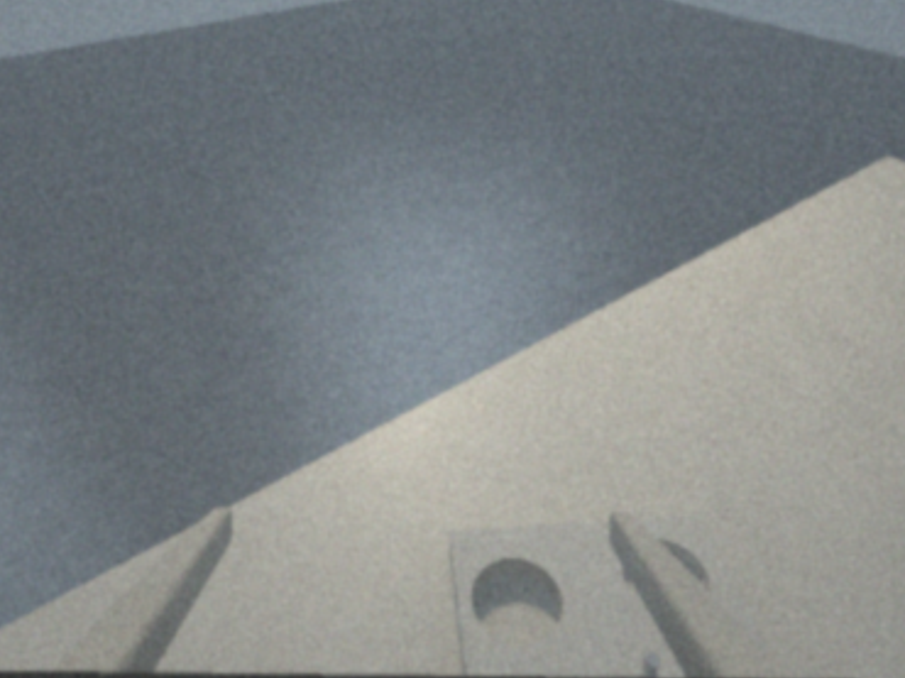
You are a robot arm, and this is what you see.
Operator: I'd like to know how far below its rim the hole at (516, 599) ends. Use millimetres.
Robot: about 17 mm
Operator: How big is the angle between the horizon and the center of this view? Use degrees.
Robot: about 41 deg
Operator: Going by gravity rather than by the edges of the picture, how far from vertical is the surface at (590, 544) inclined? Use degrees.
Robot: about 90 deg
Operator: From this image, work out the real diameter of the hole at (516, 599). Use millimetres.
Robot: about 52 mm
